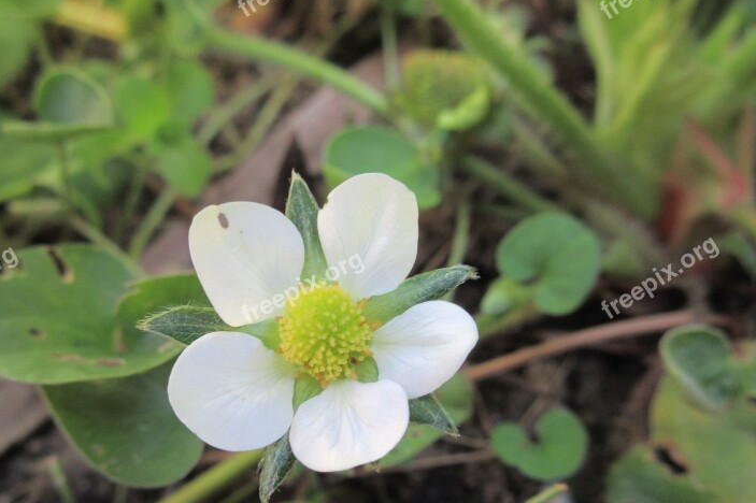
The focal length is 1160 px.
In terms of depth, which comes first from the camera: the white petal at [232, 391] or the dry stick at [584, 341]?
The white petal.
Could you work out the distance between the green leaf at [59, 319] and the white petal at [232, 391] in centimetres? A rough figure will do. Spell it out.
Three centimetres.
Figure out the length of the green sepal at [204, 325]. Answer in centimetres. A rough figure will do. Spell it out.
One centimetre.
